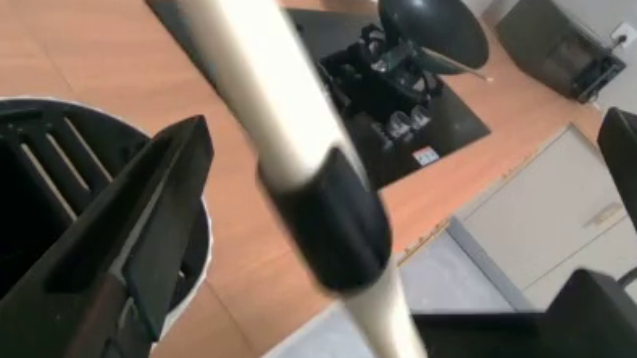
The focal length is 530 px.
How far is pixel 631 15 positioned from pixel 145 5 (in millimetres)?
1851

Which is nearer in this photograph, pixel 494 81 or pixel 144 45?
pixel 144 45

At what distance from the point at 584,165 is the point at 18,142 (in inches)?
73.20

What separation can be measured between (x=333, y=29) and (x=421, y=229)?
0.469 meters

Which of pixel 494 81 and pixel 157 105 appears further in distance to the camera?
pixel 494 81

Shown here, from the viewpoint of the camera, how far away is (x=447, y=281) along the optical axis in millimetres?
2005

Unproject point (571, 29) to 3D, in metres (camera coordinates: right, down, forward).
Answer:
(0.831, -0.490, 1.630)

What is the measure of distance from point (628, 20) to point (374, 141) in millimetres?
1587

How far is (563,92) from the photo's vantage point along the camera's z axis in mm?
1785

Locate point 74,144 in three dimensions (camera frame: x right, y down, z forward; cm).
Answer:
(-12.1, -1.8, 27.3)

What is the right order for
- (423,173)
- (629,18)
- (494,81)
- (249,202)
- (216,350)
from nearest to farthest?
(216,350) < (249,202) < (423,173) < (494,81) < (629,18)

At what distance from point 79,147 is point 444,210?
63.8 centimetres

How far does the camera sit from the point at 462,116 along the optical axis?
44.23 inches

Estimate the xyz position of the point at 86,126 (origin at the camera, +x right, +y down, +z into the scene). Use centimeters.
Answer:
(-12.0, -2.7, 28.2)

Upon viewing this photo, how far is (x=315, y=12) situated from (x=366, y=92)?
0.821 feet

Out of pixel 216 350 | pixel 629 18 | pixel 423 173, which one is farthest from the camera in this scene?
pixel 629 18

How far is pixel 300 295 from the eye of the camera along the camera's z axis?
0.568 metres

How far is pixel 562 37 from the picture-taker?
5.397ft

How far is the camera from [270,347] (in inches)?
19.78

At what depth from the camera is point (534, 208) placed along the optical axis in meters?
1.920

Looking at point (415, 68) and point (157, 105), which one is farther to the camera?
point (415, 68)

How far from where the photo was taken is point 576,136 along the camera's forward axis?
1711 millimetres

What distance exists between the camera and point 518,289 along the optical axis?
2035 mm
